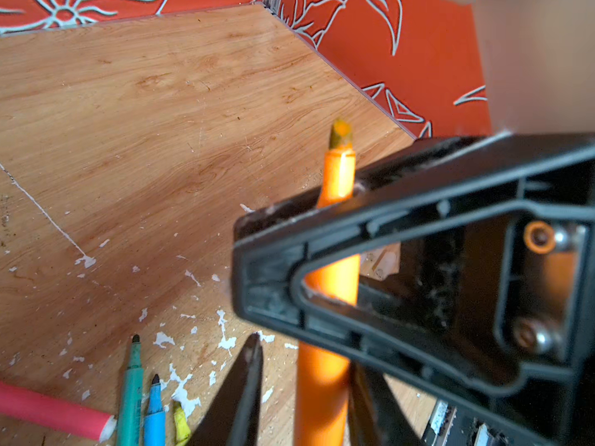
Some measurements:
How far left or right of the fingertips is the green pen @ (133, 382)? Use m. Just about 0.137 m to the left.
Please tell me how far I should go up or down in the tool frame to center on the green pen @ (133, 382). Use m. In the tool frame, the vertical correction needed to align with the green pen @ (133, 382) is 0.152 m down.
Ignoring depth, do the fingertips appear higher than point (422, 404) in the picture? Yep.
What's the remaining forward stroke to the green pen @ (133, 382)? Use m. Approximately 0.080 m.
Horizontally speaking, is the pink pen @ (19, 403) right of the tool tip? Nope
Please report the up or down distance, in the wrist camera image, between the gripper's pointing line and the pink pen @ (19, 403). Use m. That's 0.140 m down, gripper frame.
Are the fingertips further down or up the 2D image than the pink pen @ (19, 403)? In the 2D image, the fingertips appear further up.
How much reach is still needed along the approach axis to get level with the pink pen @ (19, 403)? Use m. I'd say 0.060 m.
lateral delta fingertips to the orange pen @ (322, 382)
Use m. For the orange pen @ (322, 382): 0.007 m to the right.
